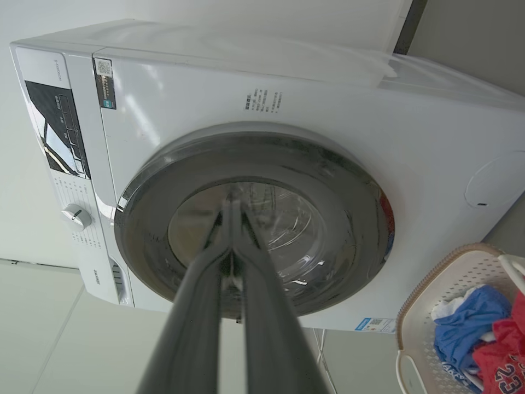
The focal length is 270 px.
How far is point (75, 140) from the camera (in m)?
0.425
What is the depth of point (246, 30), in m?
0.830
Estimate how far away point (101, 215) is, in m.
0.521
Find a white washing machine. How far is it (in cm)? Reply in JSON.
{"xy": [381, 154], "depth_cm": 40.3}
